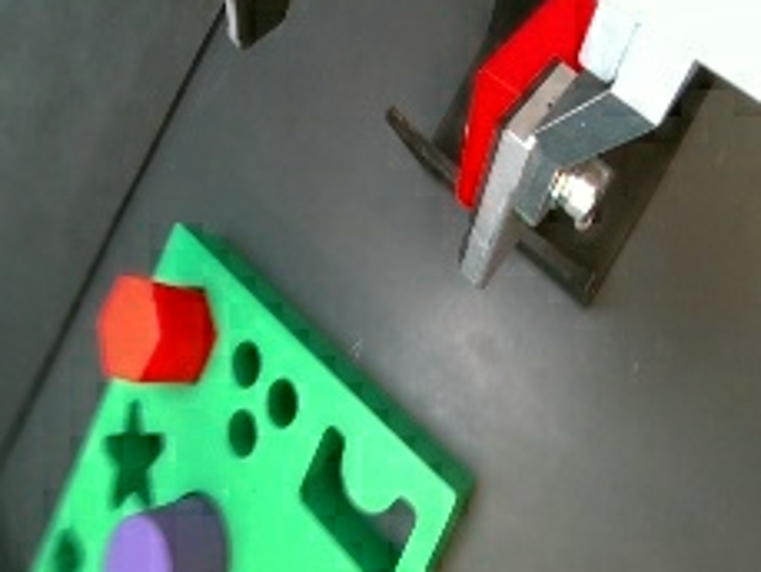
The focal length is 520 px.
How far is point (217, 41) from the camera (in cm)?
44.4
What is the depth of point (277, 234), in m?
0.390
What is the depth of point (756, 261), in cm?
26.2
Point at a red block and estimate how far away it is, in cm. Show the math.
Position in the image: (147, 330)
Endpoints: (98, 329), (214, 329)
Apparent size = 214 − 98 = 116 px
True size ≈ 7.0 cm
Depth = focal length × true size ÷ apparent size = 520 × 7.0 ÷ 116 = 31.4 cm
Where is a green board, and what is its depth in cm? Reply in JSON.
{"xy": [337, 507], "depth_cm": 31.5}
